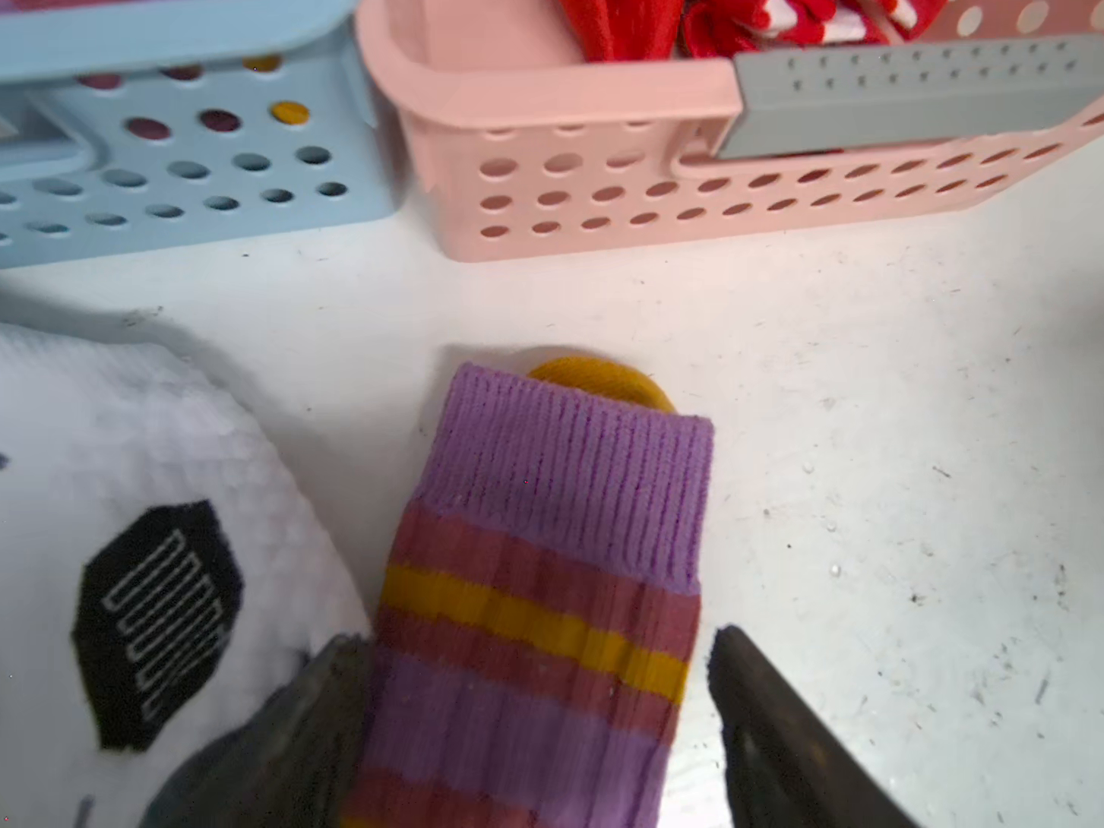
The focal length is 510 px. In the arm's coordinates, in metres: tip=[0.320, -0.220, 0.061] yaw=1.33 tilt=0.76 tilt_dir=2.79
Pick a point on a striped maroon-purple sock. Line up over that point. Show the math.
Striped maroon-purple sock: pixel (539, 548)
Spot straight below the gripper: (516, 616)
Offset right in the image: about 0.006 m
Offset up in the image: about 0.015 m
Image right, in the arm's axes = (cos(yaw), sin(yaw)) = (cos(1.33), sin(1.33)) = (0.238, 0.971)
Image up, in the arm's axes = (-sin(yaw), cos(yaw)) = (-0.971, 0.238)
Move = offset right * image right + offset up * image up = 0.006 * (0.238, 0.971) + 0.015 * (-0.971, 0.238) = (-0.013, 0.009) m
Target = tip + move = (0.320, -0.220) + (-0.013, 0.009) = (0.307, -0.211) m
Length of the move = sqrt((-0.013)^2 + 0.009^2) = 0.016 m
Lined up before moving (within 0.02 m)? 0.016 < 0.02, so yes
